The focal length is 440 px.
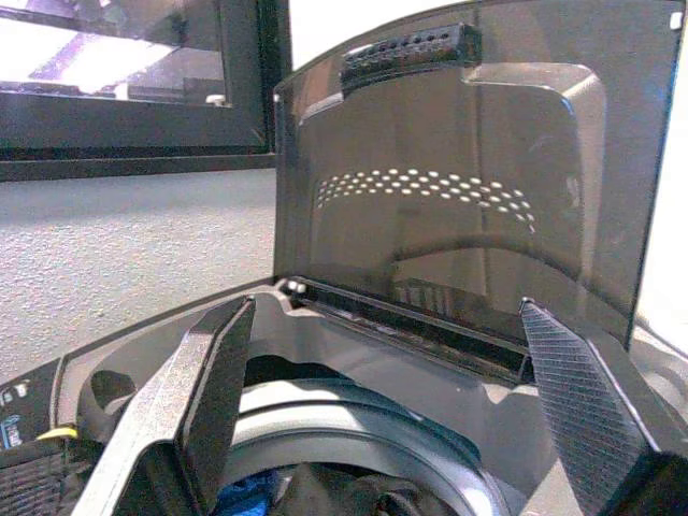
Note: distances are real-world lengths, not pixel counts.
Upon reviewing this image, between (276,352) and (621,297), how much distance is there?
0.412m

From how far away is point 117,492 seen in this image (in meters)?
0.061

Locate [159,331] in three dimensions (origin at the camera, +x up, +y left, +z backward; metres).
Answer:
(-0.086, 0.203, -0.478)

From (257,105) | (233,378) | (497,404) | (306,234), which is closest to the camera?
(233,378)

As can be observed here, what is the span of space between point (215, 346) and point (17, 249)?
59.3cm

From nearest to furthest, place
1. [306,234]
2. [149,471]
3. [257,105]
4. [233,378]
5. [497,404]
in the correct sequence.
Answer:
[149,471], [233,378], [497,404], [306,234], [257,105]

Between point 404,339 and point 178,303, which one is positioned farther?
point 178,303

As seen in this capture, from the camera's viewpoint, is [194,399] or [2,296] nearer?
[194,399]

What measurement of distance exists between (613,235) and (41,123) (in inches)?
26.16

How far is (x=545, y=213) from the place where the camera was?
1.032 ft

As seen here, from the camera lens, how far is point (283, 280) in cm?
57.3

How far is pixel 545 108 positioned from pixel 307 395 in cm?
41.2

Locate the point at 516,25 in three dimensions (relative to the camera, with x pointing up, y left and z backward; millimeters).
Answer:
(169, -127, -320)

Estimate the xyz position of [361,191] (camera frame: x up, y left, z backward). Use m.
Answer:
(0.066, -0.019, -0.469)

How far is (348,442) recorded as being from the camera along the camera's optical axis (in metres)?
0.524

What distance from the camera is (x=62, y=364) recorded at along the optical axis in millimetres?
424

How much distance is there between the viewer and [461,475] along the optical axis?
40.7 cm

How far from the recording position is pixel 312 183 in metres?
0.521

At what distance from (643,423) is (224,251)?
0.720 metres

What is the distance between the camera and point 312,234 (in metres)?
0.529

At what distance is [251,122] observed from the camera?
80.4cm

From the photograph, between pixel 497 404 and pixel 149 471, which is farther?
pixel 497 404

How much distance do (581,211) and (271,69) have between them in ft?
2.227
